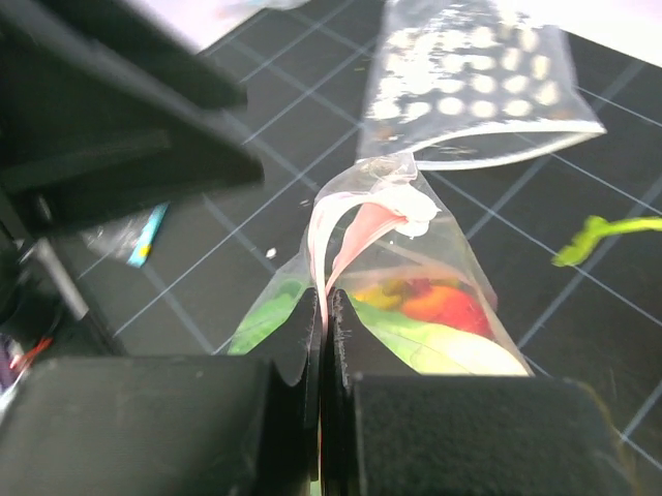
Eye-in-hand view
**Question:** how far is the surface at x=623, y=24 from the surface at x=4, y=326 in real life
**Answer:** roughly 80.5 cm

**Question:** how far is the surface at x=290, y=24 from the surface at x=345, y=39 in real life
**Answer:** roughly 10.9 cm

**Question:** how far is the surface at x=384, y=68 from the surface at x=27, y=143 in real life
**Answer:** roughly 51.7 cm

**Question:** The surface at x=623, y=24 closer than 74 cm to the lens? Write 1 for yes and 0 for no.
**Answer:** 1

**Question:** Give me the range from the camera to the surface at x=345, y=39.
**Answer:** roughly 61.9 cm

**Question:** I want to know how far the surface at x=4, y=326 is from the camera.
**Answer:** roughly 41.6 cm

